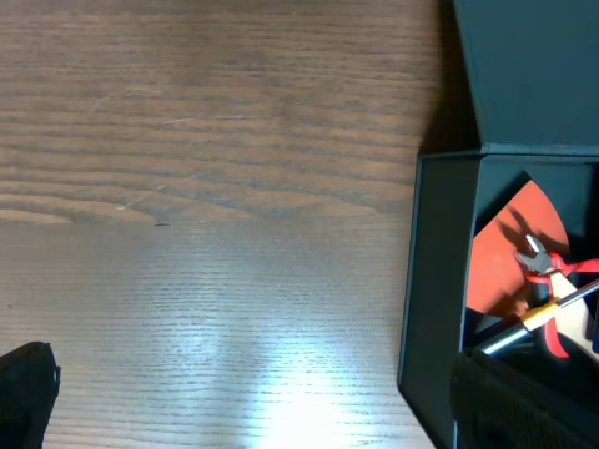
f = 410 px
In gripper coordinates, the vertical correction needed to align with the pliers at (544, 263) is 67 millimetres down.
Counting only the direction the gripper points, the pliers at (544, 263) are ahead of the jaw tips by 156 millimetres.
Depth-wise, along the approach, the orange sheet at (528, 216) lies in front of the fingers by 186 millimetres.
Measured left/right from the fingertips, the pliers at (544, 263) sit 191 millimetres to the right.
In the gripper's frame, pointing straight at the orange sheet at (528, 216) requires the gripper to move down.
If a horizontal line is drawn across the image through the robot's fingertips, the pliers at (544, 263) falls above it.
